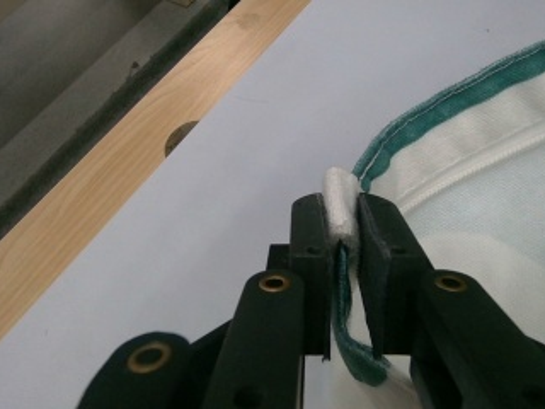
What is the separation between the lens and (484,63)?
0.268 metres

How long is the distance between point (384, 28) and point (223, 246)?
0.227 meters

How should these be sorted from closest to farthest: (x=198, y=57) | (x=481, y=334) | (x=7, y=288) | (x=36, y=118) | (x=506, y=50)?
1. (x=481, y=334)
2. (x=506, y=50)
3. (x=7, y=288)
4. (x=198, y=57)
5. (x=36, y=118)

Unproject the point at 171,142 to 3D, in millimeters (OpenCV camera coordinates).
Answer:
(-89, -55, 336)

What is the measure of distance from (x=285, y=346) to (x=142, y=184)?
0.860ft

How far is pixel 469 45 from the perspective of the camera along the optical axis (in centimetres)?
27.9

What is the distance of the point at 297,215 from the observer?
9.8cm

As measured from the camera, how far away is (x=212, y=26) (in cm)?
135.4

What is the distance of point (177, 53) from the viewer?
1.328 m

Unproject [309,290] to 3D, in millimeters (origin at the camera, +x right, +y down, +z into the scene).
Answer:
(8, 18, 79)

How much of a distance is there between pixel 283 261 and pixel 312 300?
0.013 meters

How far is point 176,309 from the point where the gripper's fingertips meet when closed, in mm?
164

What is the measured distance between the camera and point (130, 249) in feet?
0.891

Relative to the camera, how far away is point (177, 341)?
0.062 m

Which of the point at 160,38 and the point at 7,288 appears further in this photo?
the point at 160,38

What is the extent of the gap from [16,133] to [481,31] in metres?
1.482

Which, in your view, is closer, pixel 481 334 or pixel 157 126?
pixel 481 334

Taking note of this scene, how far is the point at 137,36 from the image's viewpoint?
1.422 meters

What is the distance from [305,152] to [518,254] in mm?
152

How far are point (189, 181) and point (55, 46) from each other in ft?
5.155

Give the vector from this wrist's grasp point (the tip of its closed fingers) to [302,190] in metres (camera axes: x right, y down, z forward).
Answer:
(0.002, -0.018, 0.146)

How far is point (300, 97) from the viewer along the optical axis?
296 mm

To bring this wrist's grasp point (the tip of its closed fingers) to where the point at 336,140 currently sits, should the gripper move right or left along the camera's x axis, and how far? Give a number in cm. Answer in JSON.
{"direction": "right", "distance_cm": 2.8}

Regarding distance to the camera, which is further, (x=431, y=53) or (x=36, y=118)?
(x=36, y=118)

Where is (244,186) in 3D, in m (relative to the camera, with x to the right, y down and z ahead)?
(-0.020, -0.013, 0.271)

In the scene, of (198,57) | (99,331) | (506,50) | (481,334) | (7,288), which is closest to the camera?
(481,334)

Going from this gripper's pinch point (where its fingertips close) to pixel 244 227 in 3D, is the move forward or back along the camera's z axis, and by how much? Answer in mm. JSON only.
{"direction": "forward", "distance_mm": 144}
